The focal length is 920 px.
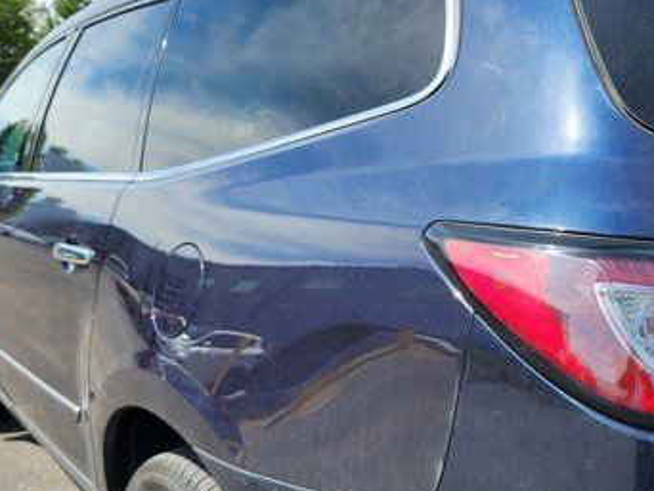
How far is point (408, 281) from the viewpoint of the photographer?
4.57 feet

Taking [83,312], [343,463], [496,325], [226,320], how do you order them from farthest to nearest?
[83,312], [226,320], [343,463], [496,325]

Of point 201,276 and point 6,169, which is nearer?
point 201,276

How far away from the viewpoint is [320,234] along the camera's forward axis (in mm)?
1609

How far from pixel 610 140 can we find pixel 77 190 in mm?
1801

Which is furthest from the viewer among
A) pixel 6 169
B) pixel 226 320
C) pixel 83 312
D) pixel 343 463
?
pixel 6 169

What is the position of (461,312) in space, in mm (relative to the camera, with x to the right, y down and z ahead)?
(192, 95, 1300)

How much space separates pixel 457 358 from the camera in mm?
1294

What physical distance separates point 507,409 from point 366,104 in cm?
69

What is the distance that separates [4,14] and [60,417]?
78.7 m

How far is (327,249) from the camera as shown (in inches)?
62.1

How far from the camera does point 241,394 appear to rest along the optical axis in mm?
1726

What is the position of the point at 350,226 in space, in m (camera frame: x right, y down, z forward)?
(0.04, -0.03, 1.55)

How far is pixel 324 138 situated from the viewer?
5.70 feet

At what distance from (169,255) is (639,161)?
1116 mm

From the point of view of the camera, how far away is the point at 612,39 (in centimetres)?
136

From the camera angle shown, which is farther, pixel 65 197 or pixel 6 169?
pixel 6 169

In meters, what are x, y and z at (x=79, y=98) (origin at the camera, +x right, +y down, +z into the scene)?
(-0.80, -0.48, 3.05)

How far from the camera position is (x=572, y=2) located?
55.3 inches

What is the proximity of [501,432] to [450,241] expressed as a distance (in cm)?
29

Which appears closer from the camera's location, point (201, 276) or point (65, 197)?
point (201, 276)

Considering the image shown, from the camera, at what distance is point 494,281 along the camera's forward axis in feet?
4.20

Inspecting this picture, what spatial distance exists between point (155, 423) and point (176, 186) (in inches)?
24.2
